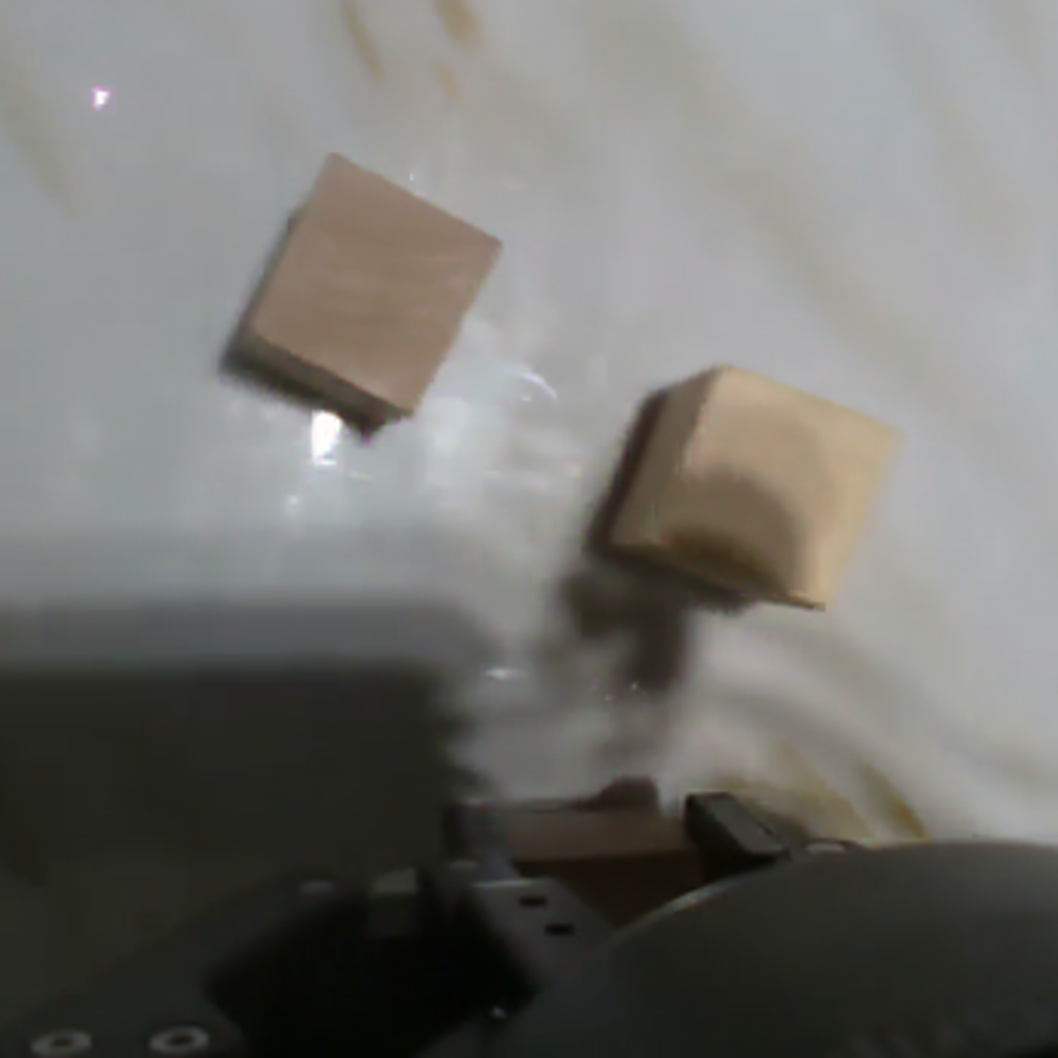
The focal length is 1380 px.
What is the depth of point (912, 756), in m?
0.242
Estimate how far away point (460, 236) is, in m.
0.206
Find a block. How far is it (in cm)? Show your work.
Position in the image: (759, 463)
Opposite edges: (643, 445), (860, 528)
Apparent size = √((860 − 643)² + (528 − 445)²) = 232 px
Real size ≈ 3.6 cm
Depth = focal length × real size ÷ apparent size = 1380 × 3.6 ÷ 232 = 21.4 cm
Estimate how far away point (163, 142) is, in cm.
23.1
